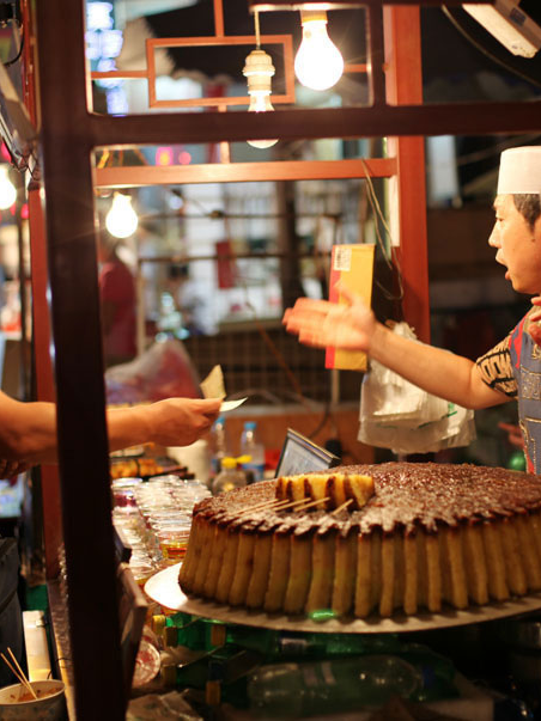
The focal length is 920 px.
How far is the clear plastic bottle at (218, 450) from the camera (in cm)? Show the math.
Endpoints: (223, 416), (213, 476)
Actual size ≈ 37.8 cm
Apparent size = √((223 − 213)² + (476 − 416)²) = 61 px
Distance from the camera = focal length × actual size ÷ apparent size = 920 × 37.8 ÷ 61 = 570.1 cm
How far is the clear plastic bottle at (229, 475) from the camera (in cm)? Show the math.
Endpoints: (227, 456), (227, 492)
Actual size ≈ 18.7 cm
Apparent size = 492 − 456 = 36 px
Distance from the camera = focal length × actual size ÷ apparent size = 920 × 18.7 ÷ 36 = 477.9 cm
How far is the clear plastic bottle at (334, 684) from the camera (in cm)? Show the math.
Endpoints: (246, 695), (422, 679)
Actual size ≈ 34.4 cm
Apparent size = √((422 − 246)² + (695 − 679)²) = 177 px
Distance from the camera = focal length × actual size ÷ apparent size = 920 × 34.4 ÷ 177 = 178.8 cm
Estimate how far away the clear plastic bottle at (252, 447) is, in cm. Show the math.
Endpoints: (244, 422), (261, 480)
Actual size ≈ 36.4 cm
Apparent size = √((261 − 244)² + (480 − 422)²) = 60 px
Distance from the camera = focal length × actual size ÷ apparent size = 920 × 36.4 ÷ 60 = 558.1 cm
